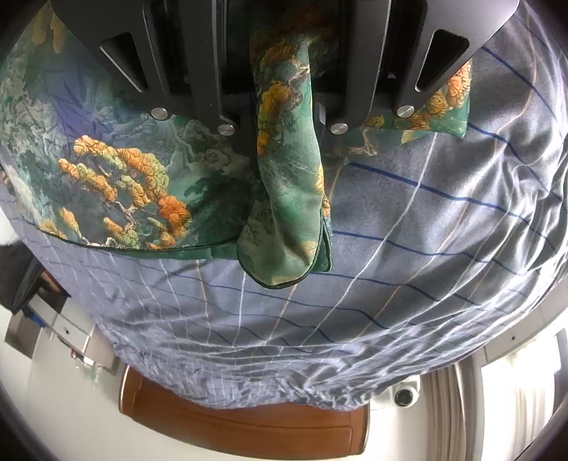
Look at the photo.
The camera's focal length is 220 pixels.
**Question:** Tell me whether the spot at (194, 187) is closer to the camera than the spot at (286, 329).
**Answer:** yes

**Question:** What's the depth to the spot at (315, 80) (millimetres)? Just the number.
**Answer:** 66

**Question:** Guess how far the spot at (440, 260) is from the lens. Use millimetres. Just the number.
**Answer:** 144

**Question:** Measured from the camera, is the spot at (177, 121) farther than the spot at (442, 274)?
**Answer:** no

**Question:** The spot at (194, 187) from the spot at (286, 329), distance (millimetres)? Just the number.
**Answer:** 198

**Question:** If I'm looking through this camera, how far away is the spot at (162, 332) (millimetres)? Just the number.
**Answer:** 438

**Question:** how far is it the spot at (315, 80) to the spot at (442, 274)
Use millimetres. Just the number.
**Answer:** 175

